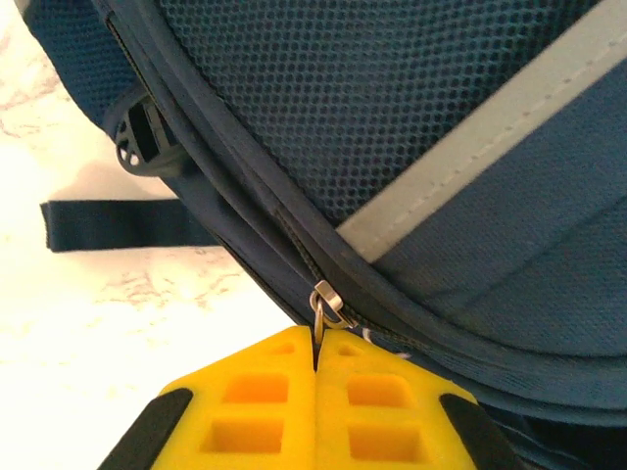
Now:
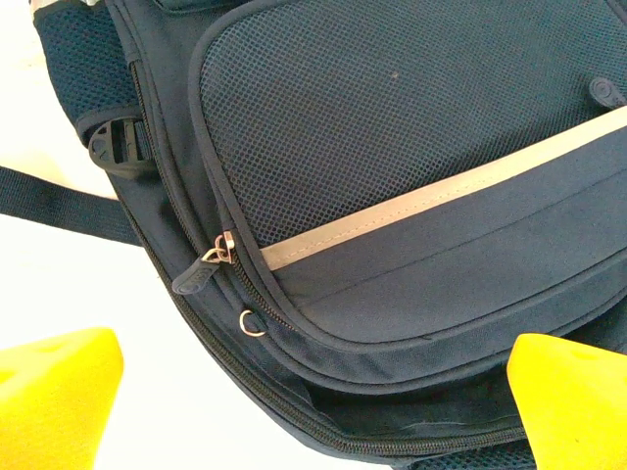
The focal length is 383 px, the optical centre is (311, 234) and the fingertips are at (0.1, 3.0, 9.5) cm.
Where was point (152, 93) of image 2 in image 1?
[137, 49]
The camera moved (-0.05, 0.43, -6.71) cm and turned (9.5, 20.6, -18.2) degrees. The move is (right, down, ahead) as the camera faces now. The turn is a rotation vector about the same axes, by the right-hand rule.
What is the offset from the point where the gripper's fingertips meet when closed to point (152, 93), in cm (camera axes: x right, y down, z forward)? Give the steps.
Match in image 1: (137, 49)
Lens distortion: small
With the camera's turn undone = (137, 49) rotated by (-9.5, -20.6, 18.2) degrees = (33, 16)
Shift in x = 33 − 152 = -119 px
Pixels from centre = 33 − 311 = -278 px
Depth = (focal length × move right − pixels from centre × move ahead) ÷ shift = (383 × (-0.05) − (-278) × (-6.71)) ÷ (-119) = (-19.15 − 1865.38) ÷ (-119) = -1884.53 ÷ (-119) = 15.8 cm
Right of the camera = (x − centre x) × depth ÷ focal length = (152 − 311) × 15.8 ÷ 383 = -6.6 cm
Down from the camera = (y − centre y) × depth ÷ focal length = (93 − 234) × 15.8 ÷ 383 = -5.8 cm
Offset = (right, down, depth) − fingertips = (-6.6, -5.8, 15.8) − (0.1, 3.0, 9.5) = (-6.7, -8.8, 6.3) cm
If I closed now, would that point be between the fingertips? no
